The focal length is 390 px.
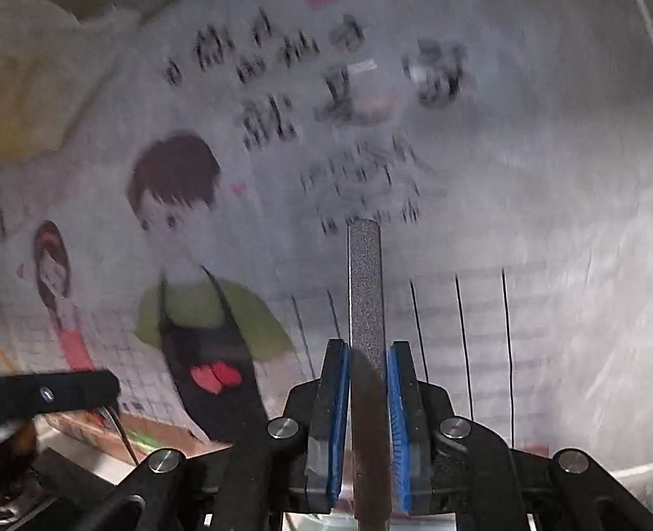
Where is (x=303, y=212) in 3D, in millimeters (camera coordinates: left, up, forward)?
(22, 50, 370)

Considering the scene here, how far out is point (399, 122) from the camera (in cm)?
31.4

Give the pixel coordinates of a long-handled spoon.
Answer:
(364,297)

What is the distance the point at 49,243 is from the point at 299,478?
0.75 metres

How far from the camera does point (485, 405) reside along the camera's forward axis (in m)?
0.34

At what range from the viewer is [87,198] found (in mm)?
515

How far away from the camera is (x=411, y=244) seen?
1.100 feet

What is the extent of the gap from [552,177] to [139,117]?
18.49 inches

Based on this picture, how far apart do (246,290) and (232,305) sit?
1.16 inches

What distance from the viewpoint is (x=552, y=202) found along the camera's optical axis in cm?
27.8

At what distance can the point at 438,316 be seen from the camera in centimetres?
34.0

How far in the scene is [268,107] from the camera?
36.0 cm

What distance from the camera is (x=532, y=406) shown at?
0.32 m

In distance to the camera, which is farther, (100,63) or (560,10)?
(100,63)

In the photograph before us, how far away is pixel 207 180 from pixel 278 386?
24.3 cm

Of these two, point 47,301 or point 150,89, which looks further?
point 47,301

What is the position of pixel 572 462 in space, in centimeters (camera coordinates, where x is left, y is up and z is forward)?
(-5.0, -4.2, 6.2)

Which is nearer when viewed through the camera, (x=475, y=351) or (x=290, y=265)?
(x=475, y=351)
